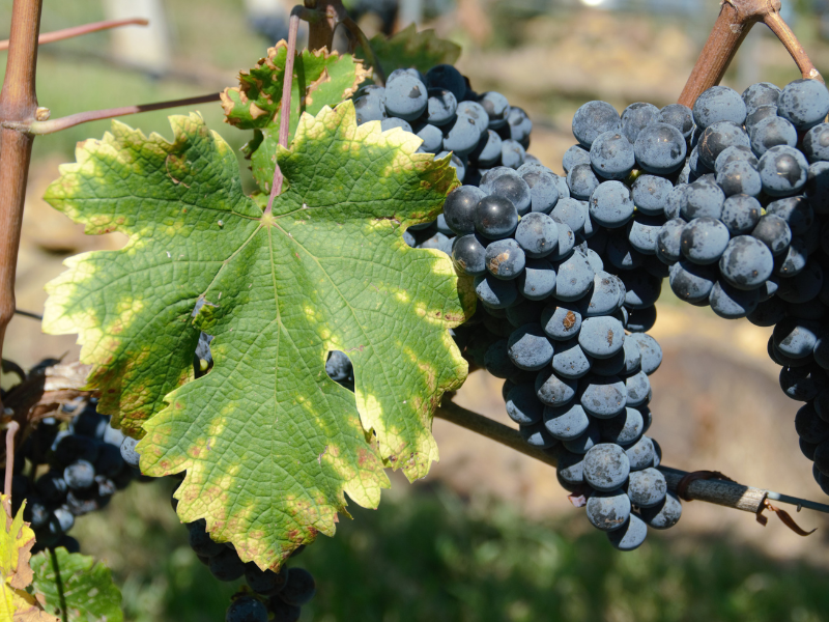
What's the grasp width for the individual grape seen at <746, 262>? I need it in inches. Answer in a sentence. That'd be about 0.5 in.
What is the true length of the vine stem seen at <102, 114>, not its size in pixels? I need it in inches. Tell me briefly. About 2.2 in, I think.
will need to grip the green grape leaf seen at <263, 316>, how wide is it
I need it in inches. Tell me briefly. 4.2 in or so.
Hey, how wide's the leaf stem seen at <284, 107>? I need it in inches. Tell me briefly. Probably around 0.1 in.
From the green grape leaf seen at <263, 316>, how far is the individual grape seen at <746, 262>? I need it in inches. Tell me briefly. Close to 4.7 in.
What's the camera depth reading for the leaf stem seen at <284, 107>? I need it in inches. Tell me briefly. Maybe 11.5 in.
